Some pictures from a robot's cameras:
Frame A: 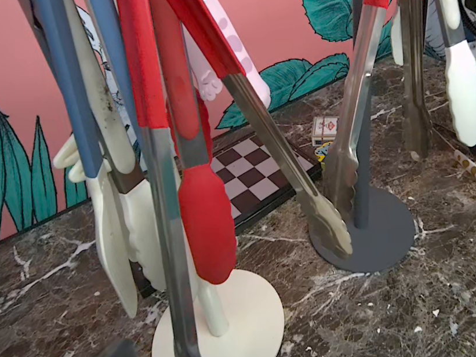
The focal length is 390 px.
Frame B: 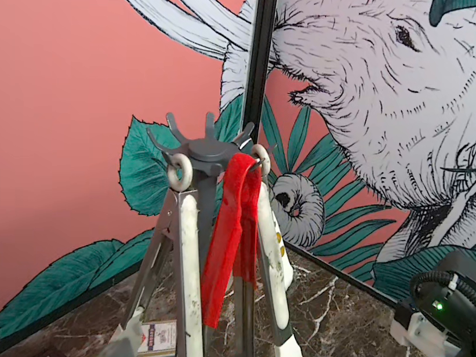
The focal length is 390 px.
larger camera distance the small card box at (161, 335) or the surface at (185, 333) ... the small card box at (161, 335)
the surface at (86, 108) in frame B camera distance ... 65.9 centimeters
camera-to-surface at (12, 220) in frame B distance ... 64.2 centimeters
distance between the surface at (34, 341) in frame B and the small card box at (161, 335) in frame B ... 17.5 centimeters
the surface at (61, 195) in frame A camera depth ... 68.7 centimeters
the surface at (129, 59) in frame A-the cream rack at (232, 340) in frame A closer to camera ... the surface at (129, 59) in frame A
